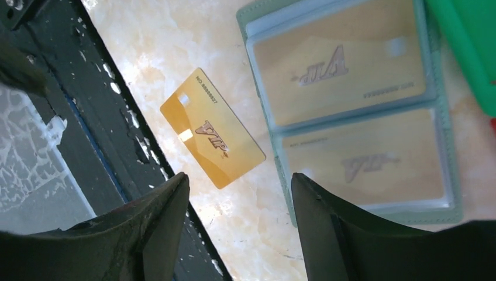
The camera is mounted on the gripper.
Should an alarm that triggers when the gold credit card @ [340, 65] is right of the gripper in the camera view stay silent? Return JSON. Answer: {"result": "no"}
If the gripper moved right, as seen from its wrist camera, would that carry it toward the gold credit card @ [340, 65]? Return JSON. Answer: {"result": "yes"}
